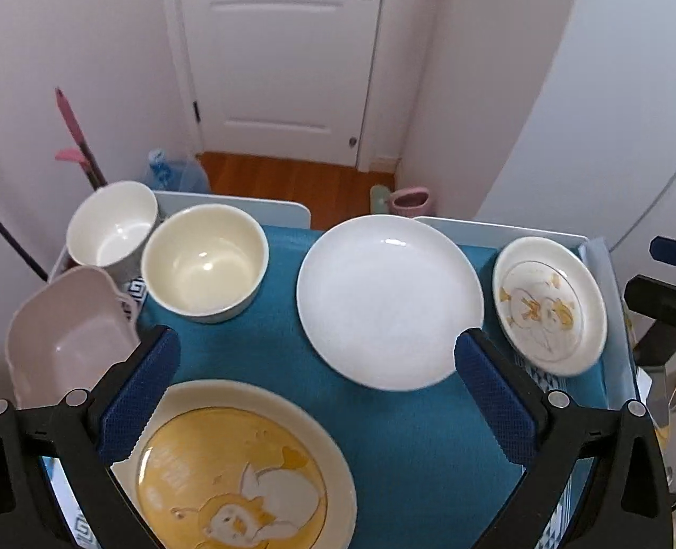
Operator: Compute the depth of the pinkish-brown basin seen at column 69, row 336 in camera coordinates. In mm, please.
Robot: 227
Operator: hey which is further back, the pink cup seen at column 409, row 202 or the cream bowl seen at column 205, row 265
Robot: pink cup
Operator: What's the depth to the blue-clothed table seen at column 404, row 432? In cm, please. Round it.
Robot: 25
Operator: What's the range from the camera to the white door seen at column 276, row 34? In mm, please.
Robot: 834
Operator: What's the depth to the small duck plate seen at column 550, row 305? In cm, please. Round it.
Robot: 32
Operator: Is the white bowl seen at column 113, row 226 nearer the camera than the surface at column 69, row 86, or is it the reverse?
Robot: white bowl seen at column 113, row 226
